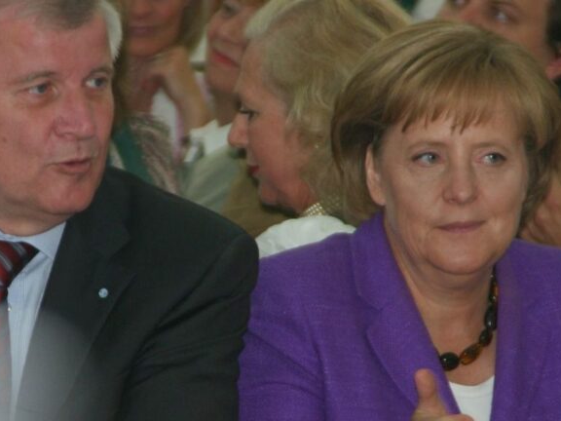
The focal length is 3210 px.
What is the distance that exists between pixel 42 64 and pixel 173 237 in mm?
531

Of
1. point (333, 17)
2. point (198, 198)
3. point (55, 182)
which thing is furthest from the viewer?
point (198, 198)

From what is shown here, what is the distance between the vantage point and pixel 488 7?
358 inches

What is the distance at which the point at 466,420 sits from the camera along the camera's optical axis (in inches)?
239

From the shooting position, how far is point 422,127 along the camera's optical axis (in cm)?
631

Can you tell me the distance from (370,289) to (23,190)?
32.2 inches

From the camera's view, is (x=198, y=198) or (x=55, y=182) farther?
(x=198, y=198)

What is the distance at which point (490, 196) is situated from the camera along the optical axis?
6.35 metres

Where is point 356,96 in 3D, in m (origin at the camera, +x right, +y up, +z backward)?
(0.15, 0.23, -6.49)

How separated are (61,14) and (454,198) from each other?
866 millimetres

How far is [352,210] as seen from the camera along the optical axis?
6907mm

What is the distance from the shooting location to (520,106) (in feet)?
20.8

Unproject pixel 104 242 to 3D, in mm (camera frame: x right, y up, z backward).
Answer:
(-344, -62, -6283)

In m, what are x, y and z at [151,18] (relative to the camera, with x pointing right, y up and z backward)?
(-0.42, 0.63, -10.47)

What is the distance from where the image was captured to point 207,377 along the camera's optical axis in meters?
6.17

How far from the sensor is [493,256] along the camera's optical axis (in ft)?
21.0

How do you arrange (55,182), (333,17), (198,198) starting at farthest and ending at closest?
(198,198) > (333,17) > (55,182)

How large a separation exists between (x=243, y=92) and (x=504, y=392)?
181 cm

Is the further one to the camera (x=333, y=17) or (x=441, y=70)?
(x=333, y=17)

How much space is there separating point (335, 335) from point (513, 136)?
53 centimetres

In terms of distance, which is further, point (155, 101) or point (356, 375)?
point (155, 101)

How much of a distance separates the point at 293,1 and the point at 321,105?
35 cm

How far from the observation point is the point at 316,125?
300 inches
